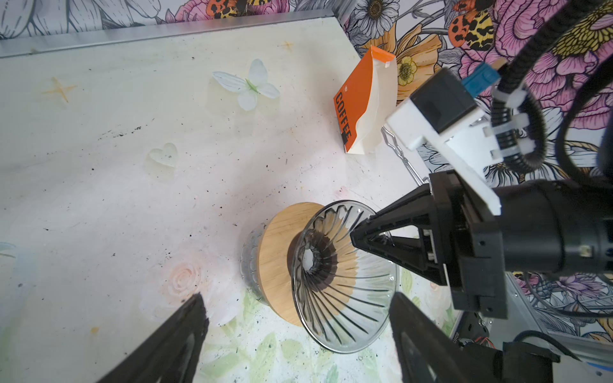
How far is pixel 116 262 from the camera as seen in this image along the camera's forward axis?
0.246 m

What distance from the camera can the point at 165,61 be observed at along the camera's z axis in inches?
13.32

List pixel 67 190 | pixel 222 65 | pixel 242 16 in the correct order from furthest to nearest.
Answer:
pixel 242 16 > pixel 222 65 > pixel 67 190

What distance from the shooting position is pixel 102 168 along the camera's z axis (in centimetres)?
26.5

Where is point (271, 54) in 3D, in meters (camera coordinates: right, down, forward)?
(-0.055, -0.247, 0.438)

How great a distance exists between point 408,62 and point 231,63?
44.8cm

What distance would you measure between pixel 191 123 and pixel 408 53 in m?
0.544

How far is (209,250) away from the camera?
29.0 cm

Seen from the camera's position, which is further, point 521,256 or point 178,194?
point 178,194

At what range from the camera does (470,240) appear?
0.132 metres

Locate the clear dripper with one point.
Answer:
(345,282)

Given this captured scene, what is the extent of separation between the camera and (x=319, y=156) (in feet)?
1.361

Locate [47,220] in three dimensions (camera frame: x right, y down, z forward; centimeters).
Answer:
(-27.1, 3.7, 23.2)

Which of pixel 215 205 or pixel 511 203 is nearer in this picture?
pixel 511 203

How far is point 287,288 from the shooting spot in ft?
0.699

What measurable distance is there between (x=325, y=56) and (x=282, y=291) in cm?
48.9

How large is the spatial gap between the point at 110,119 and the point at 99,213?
0.117 meters

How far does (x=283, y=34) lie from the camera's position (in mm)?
467
